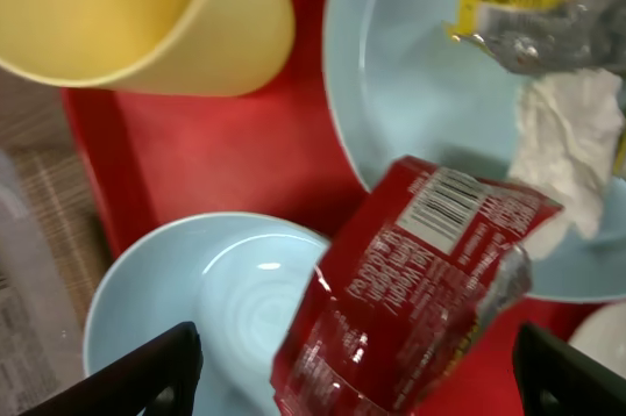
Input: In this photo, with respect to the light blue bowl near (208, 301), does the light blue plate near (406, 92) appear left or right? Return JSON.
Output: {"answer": "right"}
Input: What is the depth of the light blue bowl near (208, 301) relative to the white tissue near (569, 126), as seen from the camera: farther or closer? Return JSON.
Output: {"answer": "farther"}
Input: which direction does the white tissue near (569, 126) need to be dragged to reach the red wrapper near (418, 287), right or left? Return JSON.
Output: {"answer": "left"}
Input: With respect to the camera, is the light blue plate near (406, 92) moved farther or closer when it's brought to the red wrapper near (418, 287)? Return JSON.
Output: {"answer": "closer"}
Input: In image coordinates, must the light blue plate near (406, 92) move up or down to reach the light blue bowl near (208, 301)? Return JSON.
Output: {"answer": "down"}
